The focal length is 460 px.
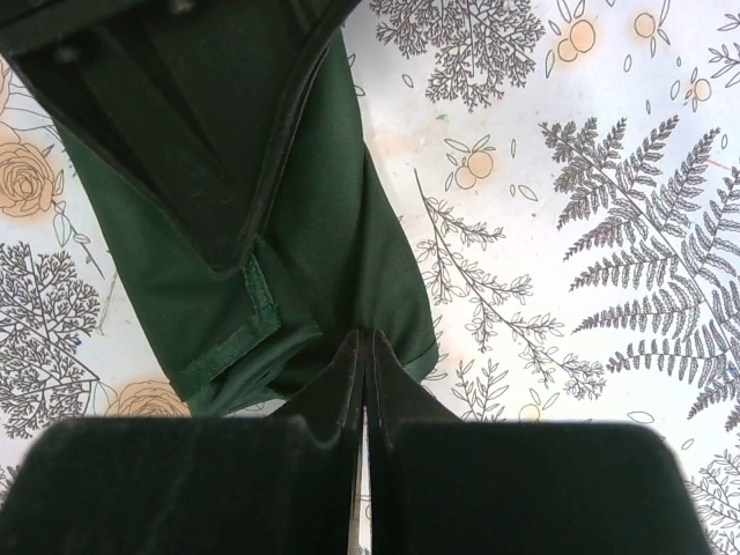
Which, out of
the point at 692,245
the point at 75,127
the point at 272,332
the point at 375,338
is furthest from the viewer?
the point at 692,245

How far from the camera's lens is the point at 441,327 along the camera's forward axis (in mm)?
182

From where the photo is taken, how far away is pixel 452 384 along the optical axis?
0.186m

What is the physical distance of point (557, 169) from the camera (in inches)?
6.86

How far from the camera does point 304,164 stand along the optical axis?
0.159 metres

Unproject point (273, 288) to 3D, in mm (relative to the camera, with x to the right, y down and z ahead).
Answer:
(-34, 2, 157)

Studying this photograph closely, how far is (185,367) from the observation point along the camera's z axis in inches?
6.27

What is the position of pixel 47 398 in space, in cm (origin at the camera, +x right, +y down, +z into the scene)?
(-12.7, 4.6, 17.7)

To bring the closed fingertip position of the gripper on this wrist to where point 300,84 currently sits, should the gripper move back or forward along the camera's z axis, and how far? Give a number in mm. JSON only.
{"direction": "back", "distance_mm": 46}

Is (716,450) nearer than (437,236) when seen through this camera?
No

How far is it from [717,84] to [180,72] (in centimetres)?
19.2

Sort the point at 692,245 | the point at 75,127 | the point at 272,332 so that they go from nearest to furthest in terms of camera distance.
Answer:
the point at 75,127
the point at 272,332
the point at 692,245

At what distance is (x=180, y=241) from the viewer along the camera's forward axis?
0.538 ft

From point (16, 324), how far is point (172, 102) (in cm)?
12.3

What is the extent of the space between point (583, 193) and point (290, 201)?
113mm

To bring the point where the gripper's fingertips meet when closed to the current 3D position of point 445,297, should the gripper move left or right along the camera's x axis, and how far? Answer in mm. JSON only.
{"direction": "right", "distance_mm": 31}

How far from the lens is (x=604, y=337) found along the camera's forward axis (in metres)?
0.186

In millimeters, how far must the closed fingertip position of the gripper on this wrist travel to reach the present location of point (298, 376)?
33

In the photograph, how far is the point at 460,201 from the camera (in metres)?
0.174

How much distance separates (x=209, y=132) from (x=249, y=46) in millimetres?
25

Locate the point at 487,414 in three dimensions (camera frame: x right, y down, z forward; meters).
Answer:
(0.049, 0.055, 0.189)

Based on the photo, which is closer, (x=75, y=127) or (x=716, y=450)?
(x=75, y=127)

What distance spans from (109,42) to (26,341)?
0.132 meters

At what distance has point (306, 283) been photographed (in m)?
0.165

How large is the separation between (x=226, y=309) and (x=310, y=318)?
30 millimetres

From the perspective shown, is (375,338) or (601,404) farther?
(601,404)

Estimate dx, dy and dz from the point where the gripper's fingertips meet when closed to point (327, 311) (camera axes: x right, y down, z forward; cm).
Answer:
(-1.4, -0.8, 1.7)
